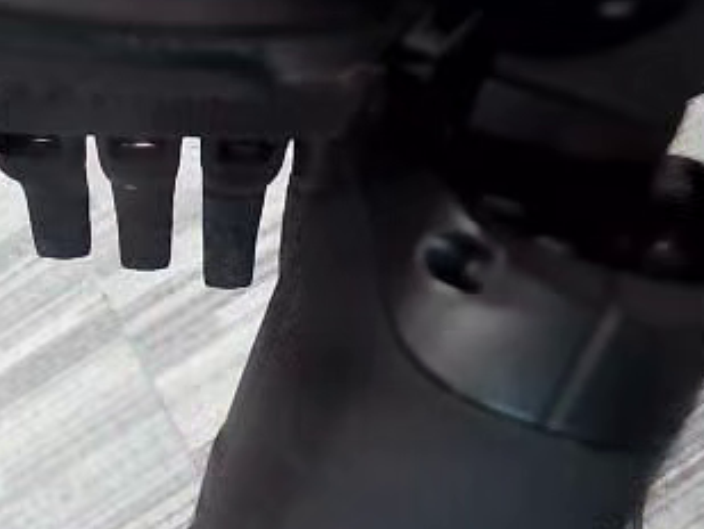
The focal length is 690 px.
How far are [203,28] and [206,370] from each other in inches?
24.14

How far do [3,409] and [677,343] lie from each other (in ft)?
2.279

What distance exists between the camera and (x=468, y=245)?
59 millimetres

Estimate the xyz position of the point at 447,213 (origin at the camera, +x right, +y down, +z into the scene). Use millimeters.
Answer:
(8, -4, 60)

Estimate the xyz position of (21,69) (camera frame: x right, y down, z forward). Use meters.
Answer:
(-0.030, -0.018, 0.059)

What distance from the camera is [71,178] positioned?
12.5 cm

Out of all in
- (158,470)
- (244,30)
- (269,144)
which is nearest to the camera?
(244,30)

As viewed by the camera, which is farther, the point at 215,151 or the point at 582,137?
the point at 215,151

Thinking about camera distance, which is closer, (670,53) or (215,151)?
(670,53)

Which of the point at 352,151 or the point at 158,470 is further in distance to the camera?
the point at 158,470

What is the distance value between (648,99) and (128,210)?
0.361ft

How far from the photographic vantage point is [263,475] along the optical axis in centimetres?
8.1

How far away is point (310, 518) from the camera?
75 mm

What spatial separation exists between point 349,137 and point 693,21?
30mm

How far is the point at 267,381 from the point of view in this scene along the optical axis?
0.279 feet

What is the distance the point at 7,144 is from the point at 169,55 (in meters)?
0.064

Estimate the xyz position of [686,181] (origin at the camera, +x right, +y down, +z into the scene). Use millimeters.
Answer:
(29, -7, 67)

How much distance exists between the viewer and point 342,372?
0.222ft

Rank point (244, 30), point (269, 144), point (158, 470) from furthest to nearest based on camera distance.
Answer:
1. point (158, 470)
2. point (269, 144)
3. point (244, 30)

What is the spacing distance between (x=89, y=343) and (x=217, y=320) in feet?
0.430

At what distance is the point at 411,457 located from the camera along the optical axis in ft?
0.209

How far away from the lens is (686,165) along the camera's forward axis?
0.069 m

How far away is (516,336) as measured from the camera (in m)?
0.057
